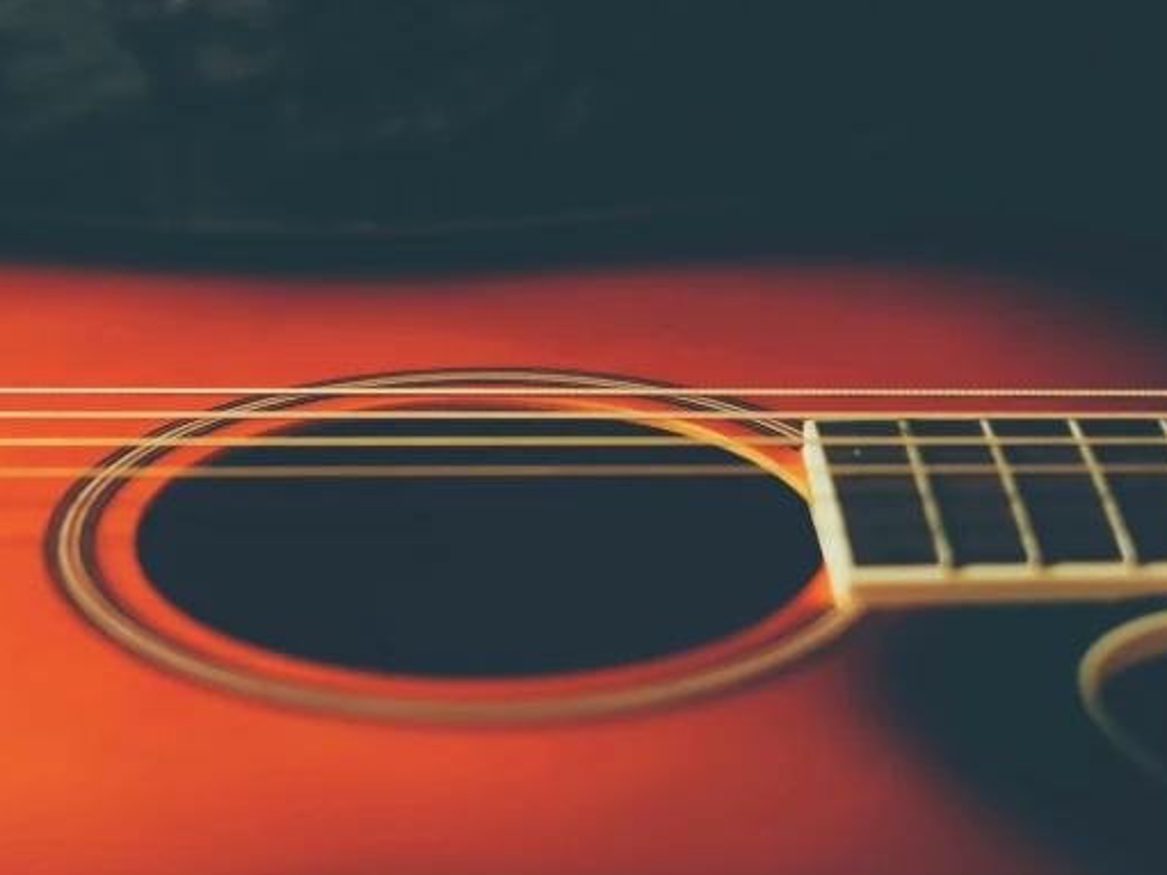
1. What's the real length of the sound hole @ (480, 551), longest dimension?
Options: 5.4 cm | 10.7 cm | 2.7 cm | 1.4 cm
10.7 cm
2. Quick check: how far is the sound hole @ (480, 551) from the fret wire @ (1106, 496)?
Options: 10.2 cm | 14.6 cm | 29.7 cm | 20.8 cm
10.2 cm
3. Estimate how far from the lens the fret wire @ (1106, 496) is.
Options: 25.8 cm | 37.8 cm
25.8 cm
